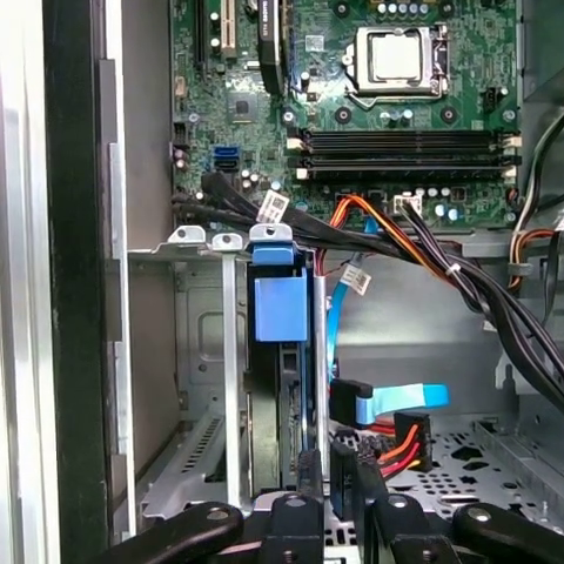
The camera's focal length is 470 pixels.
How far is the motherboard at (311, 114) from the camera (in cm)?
33.3
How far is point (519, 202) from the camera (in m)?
0.329
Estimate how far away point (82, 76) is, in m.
0.170
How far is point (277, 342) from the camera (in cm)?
19.6
